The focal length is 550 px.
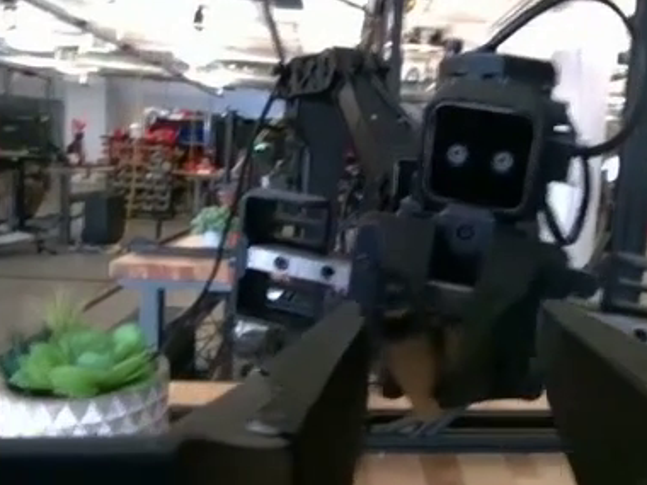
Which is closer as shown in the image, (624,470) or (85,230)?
(624,470)

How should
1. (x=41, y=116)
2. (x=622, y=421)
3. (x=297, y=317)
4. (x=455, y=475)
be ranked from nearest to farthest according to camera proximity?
(x=622, y=421), (x=297, y=317), (x=455, y=475), (x=41, y=116)

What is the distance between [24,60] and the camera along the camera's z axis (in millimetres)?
5586

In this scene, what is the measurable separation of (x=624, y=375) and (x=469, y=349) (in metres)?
0.149

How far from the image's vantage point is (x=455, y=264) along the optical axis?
0.740ft

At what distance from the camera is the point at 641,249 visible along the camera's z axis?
1.879 ft

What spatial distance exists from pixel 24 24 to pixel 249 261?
6.238 meters

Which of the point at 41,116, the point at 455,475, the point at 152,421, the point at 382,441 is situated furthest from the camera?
the point at 41,116

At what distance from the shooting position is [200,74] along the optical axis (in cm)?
552.8

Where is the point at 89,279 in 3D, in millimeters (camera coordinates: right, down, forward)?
(-1769, 286, 4579)

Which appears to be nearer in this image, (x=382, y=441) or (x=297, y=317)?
(x=297, y=317)

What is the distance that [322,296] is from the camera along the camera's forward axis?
262 millimetres

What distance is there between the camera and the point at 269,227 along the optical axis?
26.9cm

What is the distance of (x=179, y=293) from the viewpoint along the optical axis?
1687 millimetres

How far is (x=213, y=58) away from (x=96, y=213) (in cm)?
189.6

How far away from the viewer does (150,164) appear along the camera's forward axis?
18.920 ft

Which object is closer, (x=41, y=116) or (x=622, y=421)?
(x=622, y=421)

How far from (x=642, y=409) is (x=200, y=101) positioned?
592.1 cm

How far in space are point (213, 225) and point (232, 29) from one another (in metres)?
3.990

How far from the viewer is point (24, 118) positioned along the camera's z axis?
5.695 metres

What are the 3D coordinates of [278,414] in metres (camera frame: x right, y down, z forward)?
(-0.005, 0.019, 0.064)

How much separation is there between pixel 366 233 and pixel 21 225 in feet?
20.509

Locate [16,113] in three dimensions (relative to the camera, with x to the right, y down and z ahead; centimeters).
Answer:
(-285.5, -122.5, 567.9)
